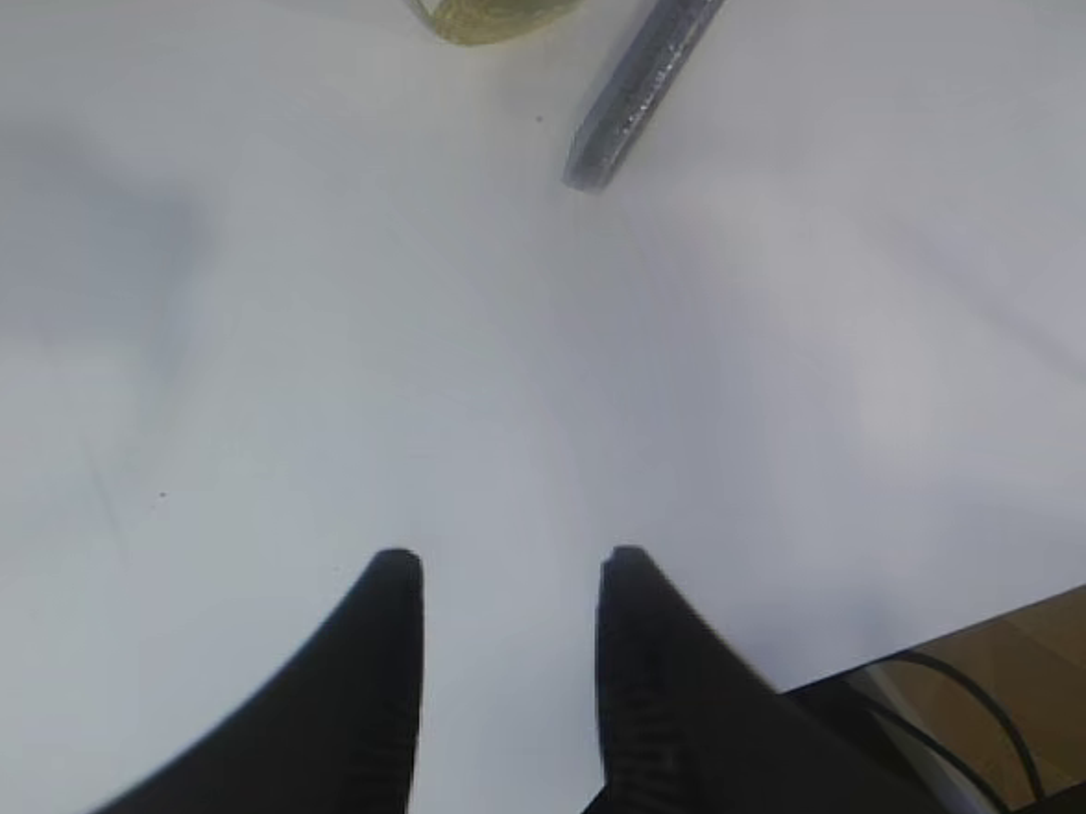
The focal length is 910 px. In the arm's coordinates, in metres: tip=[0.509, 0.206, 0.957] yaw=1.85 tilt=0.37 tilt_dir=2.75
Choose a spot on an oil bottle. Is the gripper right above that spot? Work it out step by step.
Oil bottle: at (477, 0)
Spot straight below the gripper: (373, 423)
Gap right in the image ~ 0.027 m
Gap up in the image ~ 0.128 m
Image right, in the arm's axes = (cos(yaw), sin(yaw)) = (cos(1.85), sin(1.85)) = (-0.276, 0.961)
Image up, in the arm's axes = (-sin(yaw), cos(yaw)) = (-0.961, -0.276)
Move = gap right * image right + gap up * image up = 0.027 * (-0.276, 0.961) + 0.128 * (-0.961, -0.276) = (-0.130, -0.009) m
Target = tip + move = (0.509, 0.206) + (-0.130, -0.009) = (0.379, 0.197) m
Distance to move = sqrt((-0.130)**2 + (-0.009)**2) = 0.130 m
Lined up (within 0.02 m)? 0.130 >= 0.02, so no
